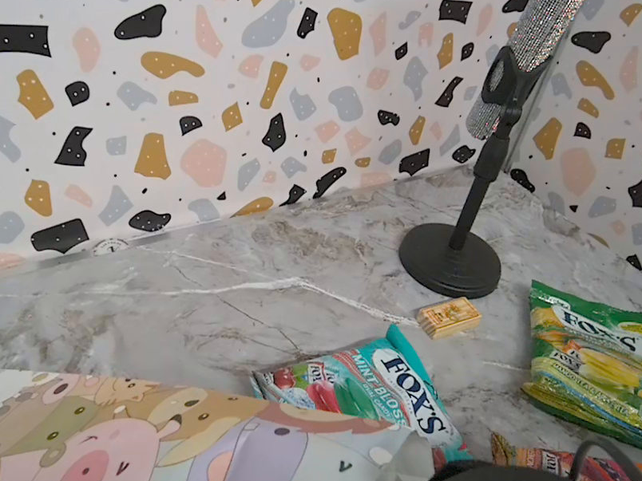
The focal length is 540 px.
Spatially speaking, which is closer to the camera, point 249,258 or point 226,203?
point 249,258

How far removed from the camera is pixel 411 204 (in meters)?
0.730

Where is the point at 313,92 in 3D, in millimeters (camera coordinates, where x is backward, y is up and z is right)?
(-650, 158, -14)

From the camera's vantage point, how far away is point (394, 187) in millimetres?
749

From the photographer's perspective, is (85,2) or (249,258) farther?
(249,258)

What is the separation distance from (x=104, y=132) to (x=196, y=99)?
102 mm

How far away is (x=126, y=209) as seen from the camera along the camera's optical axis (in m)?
0.590

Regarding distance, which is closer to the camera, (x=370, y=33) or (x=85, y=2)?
(x=85, y=2)

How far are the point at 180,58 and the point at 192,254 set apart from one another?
187 mm

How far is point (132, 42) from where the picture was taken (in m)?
0.501

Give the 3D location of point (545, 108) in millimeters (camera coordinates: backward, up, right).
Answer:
(-848, 174, 322)

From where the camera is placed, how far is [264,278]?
0.569 metres

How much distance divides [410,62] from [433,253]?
0.768ft

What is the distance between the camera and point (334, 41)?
24.75 inches

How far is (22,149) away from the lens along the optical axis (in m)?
0.491

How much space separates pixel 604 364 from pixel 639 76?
392 millimetres

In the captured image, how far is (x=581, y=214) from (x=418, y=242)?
12.84 inches

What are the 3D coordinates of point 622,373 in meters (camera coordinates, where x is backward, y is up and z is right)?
(-0.517, -0.118, 0.274)

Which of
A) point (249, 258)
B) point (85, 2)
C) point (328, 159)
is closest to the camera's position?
point (85, 2)

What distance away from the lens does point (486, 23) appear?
0.746 m

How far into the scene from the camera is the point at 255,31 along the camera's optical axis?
1.862ft

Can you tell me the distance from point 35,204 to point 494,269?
0.502 m

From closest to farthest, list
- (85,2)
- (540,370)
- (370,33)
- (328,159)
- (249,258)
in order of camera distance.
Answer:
(85,2)
(540,370)
(249,258)
(370,33)
(328,159)
